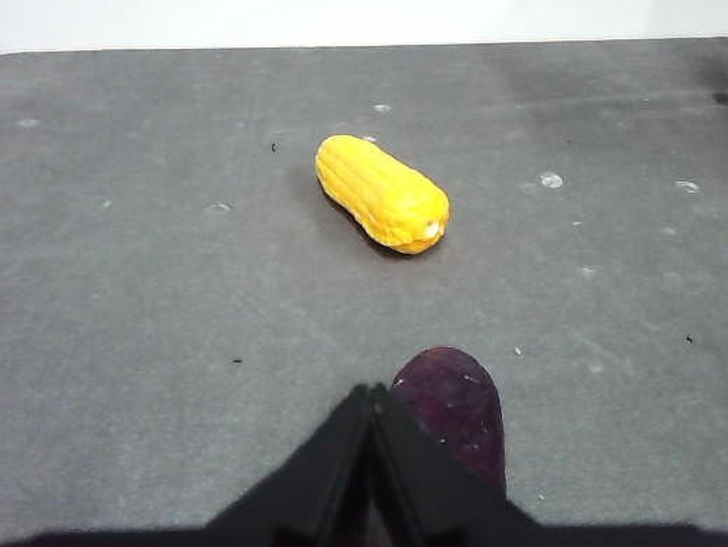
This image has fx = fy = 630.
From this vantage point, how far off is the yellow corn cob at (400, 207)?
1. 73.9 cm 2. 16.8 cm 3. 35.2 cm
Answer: 3
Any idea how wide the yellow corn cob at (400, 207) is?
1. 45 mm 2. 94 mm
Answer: 1
